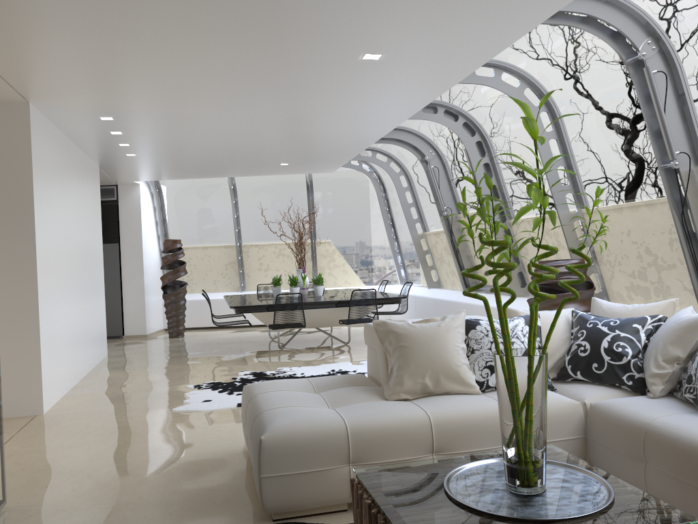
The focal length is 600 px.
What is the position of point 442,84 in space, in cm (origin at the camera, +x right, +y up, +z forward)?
(87, 165, 560)

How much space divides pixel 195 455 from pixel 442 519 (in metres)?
2.61

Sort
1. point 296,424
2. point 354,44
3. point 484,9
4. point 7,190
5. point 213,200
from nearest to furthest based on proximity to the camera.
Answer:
point 296,424 → point 484,9 → point 354,44 → point 7,190 → point 213,200

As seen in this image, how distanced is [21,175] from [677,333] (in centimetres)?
547

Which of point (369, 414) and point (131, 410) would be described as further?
point (131, 410)

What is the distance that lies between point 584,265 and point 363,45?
287 cm

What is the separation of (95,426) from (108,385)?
1878 millimetres

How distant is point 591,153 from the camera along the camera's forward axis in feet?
19.6

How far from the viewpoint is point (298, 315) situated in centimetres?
865

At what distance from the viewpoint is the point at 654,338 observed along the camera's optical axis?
3.53 m

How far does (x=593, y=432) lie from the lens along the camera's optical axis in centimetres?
336

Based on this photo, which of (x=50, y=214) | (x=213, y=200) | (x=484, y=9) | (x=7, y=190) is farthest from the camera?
(x=213, y=200)

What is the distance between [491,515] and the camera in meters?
2.08

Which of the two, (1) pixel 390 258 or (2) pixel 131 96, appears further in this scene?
(1) pixel 390 258

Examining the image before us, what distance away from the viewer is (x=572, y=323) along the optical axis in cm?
406

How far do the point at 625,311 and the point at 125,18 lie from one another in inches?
148

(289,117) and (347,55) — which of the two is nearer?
(347,55)

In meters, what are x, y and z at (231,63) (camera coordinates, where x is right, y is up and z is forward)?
(-0.93, 1.56, 4.77)

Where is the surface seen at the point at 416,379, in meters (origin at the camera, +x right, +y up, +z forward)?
(0.40, -0.70, 3.61)

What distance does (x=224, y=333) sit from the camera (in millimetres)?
11585

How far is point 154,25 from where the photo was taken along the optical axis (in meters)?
3.95

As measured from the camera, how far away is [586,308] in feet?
17.5

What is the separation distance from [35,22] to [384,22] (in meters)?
2.25
